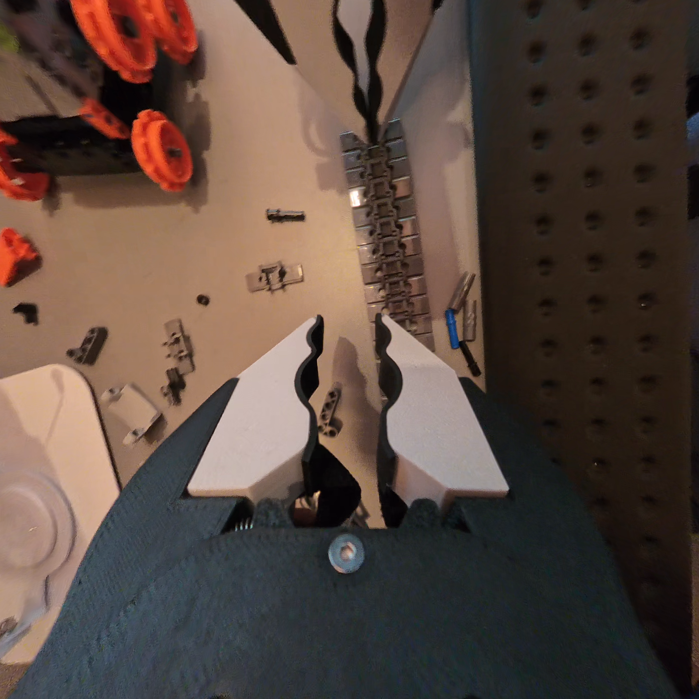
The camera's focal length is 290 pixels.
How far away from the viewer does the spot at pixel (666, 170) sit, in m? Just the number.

0.147

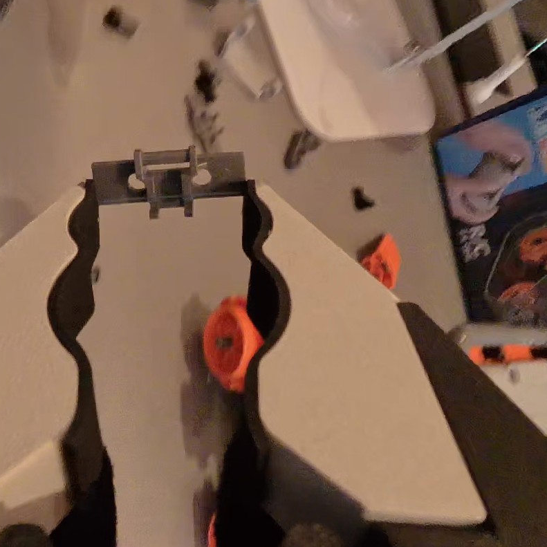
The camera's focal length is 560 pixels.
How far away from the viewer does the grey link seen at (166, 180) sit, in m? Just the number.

0.135

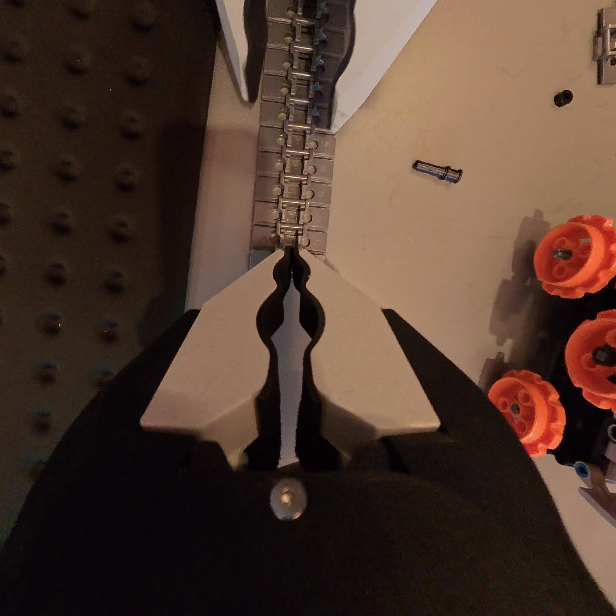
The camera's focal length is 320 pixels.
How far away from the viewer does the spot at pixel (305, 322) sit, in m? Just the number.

0.110

